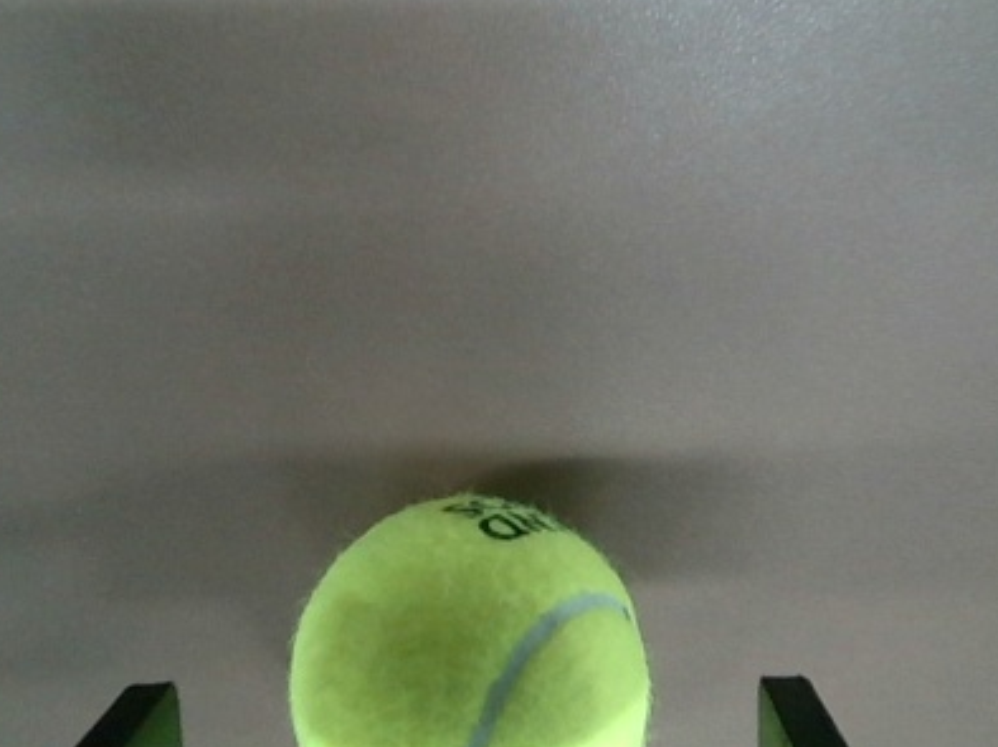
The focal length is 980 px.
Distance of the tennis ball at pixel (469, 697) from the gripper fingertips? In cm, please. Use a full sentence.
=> Distance from the claw tips to the tennis ball at pixel (469, 697) is estimated at 0.2 cm.
